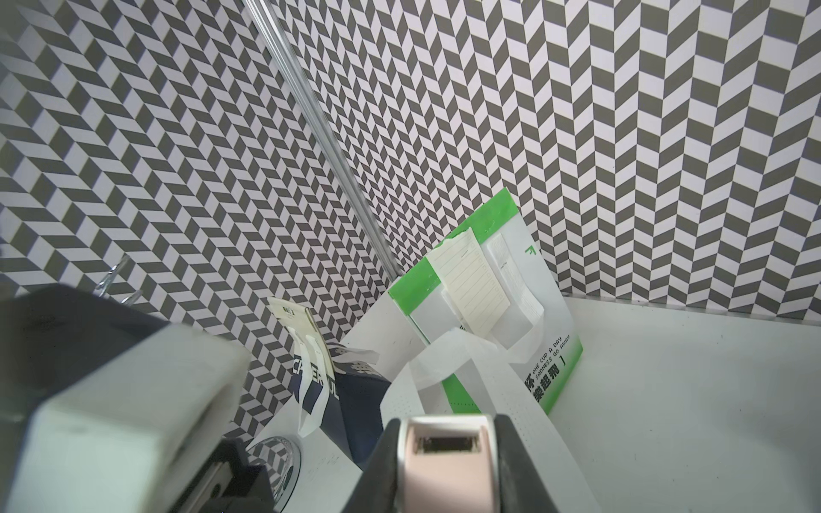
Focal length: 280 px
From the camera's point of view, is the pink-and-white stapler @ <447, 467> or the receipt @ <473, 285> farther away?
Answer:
I think the receipt.
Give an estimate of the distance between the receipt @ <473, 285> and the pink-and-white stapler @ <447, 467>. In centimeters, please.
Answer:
Estimated: 28.1 centimeters.
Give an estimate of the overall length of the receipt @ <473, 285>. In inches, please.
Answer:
Probably 4.5 inches.
